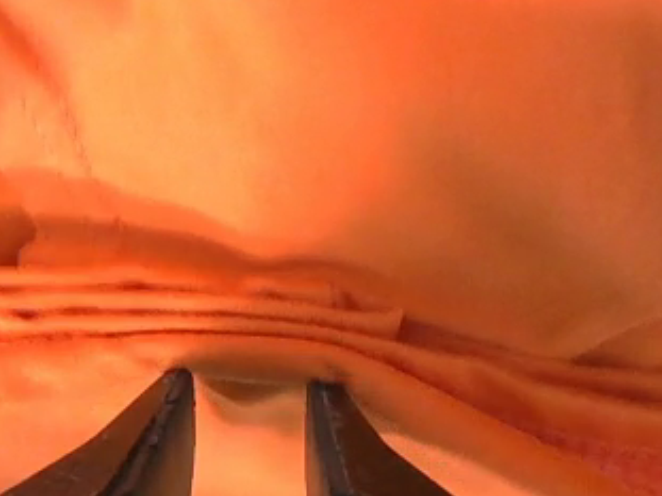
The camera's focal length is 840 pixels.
From the lens, the orange t-shirt @ (111, 313) is about fifteen centimetres away.
In the real scene, pixel (516, 192) and the orange t-shirt @ (111, 313) are separated by eight centimetres, point to point.
Pixel (326, 50) and pixel (392, 147) sit about two centimetres from each other.
The depth at pixel (535, 67) is twelve centimetres.
From the viewpoint of this photo, pixel (458, 69) is twelve centimetres away.
In camera coordinates, pixel (392, 147) has a depth of thirteen centimetres.
Seen from the camera, pixel (326, 50) lies at a depth of twelve centimetres.
Measured point to point, pixel (535, 67) and pixel (458, 69) are one centimetre apart.
